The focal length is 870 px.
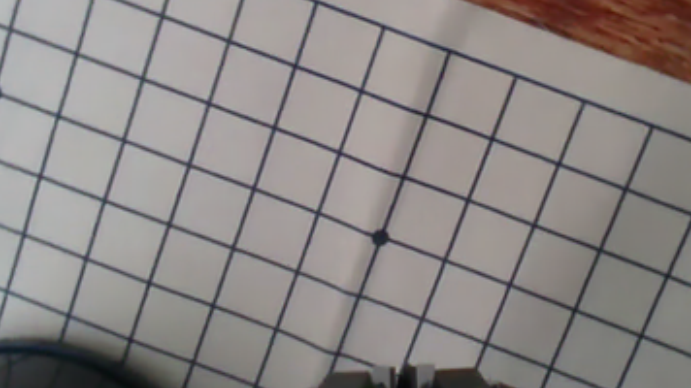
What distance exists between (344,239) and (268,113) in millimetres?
50

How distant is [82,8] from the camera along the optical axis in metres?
0.300

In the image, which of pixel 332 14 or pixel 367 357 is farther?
pixel 367 357

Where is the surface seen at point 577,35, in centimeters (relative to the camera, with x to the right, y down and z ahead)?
(7.5, -5.1, 27.7)

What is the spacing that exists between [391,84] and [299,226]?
0.192 ft

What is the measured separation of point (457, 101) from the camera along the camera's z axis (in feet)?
0.942

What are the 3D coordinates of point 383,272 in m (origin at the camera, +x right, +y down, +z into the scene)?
(0.013, 0.027, 0.304)

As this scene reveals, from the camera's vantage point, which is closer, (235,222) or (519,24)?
(519,24)

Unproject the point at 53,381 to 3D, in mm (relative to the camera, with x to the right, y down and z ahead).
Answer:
(-94, 60, 299)

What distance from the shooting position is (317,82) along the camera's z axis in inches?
11.54

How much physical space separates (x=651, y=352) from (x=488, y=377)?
0.056 m

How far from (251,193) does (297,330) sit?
5.2cm

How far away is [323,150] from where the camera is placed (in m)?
0.298

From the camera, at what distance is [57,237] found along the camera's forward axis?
12.61 inches

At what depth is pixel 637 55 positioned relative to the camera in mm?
276

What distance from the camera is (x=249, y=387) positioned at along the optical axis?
322 millimetres

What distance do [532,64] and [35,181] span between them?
0.578ft

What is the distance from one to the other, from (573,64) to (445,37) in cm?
4.3

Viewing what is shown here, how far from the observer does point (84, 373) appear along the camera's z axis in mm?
311

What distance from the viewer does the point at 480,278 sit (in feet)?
0.982
